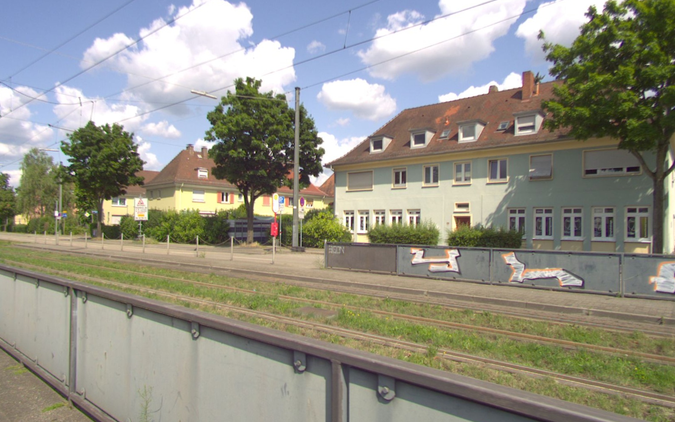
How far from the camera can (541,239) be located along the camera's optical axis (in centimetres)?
2439

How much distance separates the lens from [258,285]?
38.3 feet

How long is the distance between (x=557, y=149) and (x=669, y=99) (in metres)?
8.56

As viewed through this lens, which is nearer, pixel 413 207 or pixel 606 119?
pixel 606 119

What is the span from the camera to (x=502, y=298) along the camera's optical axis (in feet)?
29.4

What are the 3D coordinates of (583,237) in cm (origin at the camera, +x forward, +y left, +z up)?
(2305, -1292, -134)

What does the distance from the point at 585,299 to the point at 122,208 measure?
229ft

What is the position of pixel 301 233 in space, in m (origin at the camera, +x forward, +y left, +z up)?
(30.39, 2.59, -1.60)

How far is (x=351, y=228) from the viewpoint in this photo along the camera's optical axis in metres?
32.7

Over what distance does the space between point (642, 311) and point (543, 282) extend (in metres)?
2.21

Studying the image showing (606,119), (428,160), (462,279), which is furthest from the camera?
(428,160)

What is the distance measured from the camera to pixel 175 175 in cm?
5033

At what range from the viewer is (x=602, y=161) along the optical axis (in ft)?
74.6

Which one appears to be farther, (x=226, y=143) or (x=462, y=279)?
(x=226, y=143)

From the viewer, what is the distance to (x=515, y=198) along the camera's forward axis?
2519cm

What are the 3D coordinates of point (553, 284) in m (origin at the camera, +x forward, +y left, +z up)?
(9.59, -4.74, -1.58)

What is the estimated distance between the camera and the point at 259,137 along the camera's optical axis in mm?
28643

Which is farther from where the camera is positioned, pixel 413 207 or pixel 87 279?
pixel 413 207

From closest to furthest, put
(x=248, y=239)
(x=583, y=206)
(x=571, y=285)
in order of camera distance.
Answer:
(x=571, y=285), (x=583, y=206), (x=248, y=239)

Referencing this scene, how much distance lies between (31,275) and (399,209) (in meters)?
22.0

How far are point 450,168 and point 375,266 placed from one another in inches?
671

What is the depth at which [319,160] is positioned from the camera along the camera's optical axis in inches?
1177

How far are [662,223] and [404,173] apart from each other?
14.8 meters
